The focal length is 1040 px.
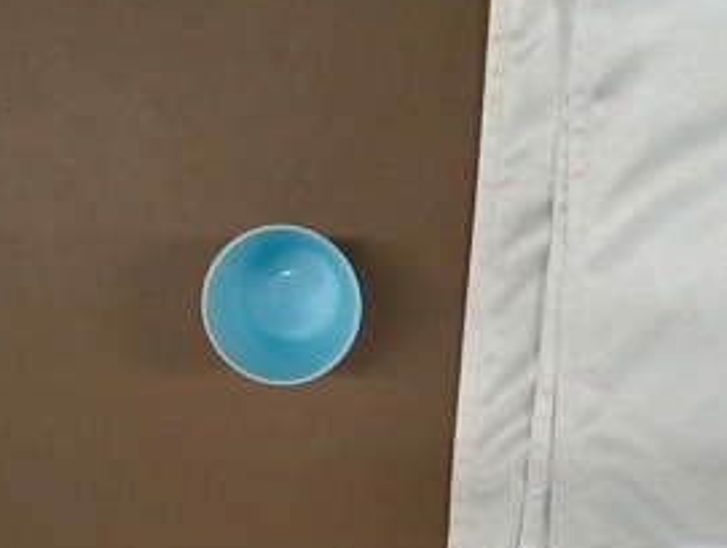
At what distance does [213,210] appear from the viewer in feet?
1.905

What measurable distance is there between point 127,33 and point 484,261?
232 mm

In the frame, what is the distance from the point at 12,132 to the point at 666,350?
1.256ft

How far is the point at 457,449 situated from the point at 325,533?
0.089 metres

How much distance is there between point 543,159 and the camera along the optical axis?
0.577 meters

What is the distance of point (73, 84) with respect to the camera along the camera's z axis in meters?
0.577

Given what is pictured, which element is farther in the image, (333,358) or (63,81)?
(63,81)

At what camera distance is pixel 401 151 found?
57.9 centimetres

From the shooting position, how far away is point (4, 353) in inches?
22.97

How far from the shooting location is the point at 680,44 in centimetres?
57.3

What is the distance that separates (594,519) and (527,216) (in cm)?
17.5

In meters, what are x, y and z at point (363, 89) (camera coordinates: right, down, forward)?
(-0.001, -0.099, 0.578)

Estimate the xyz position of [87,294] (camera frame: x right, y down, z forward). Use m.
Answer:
(-0.156, 0.012, 0.582)

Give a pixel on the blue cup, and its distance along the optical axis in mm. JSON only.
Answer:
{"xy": [283, 302], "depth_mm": 572}

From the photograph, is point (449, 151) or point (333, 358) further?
point (449, 151)

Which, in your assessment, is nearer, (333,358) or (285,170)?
(333,358)

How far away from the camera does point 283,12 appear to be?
57.6cm

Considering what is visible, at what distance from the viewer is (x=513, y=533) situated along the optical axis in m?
0.586
